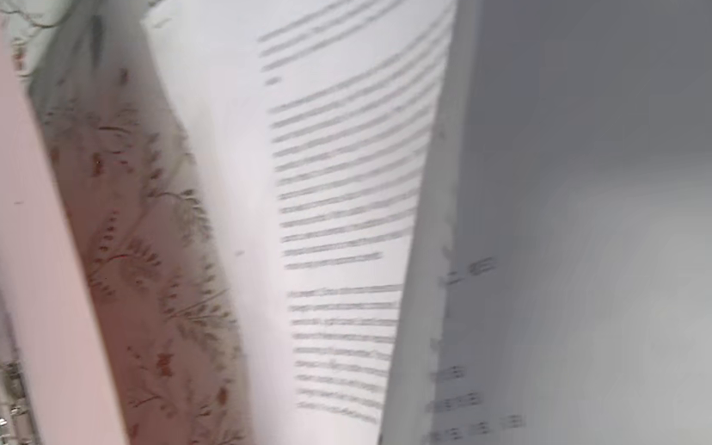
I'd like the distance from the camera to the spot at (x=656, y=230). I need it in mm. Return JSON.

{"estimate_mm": 159}

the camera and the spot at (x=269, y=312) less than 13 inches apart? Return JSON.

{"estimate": true}

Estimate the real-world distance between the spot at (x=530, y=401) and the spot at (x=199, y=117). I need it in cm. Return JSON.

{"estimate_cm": 19.0}

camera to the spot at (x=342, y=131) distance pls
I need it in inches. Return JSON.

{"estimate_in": 9.0}

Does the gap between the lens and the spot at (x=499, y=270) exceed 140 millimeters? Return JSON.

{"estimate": true}

